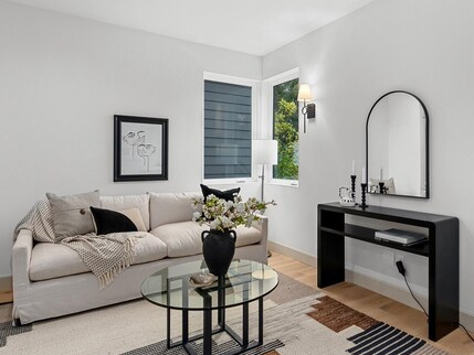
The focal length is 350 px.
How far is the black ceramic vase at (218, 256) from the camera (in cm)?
215.4
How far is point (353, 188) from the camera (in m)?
3.266
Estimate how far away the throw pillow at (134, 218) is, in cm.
342.5
